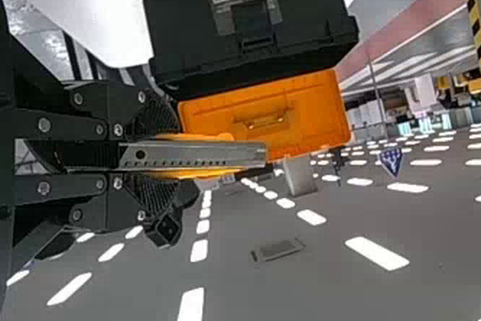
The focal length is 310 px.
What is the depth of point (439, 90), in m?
9.365
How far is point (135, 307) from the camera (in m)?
3.926
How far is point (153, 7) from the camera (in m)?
0.509
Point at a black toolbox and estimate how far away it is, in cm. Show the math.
Pixel: (241, 35)
Edge pixels: (155, 51), (345, 10)
Size in pixels = √((345 - 155)² + (51 - 10)²) = 194 px
Real size ≈ 32.5 cm
Distance from the camera = focal length · real size / size in pixels = 310 · 32.5 / 194 = 51.9 cm
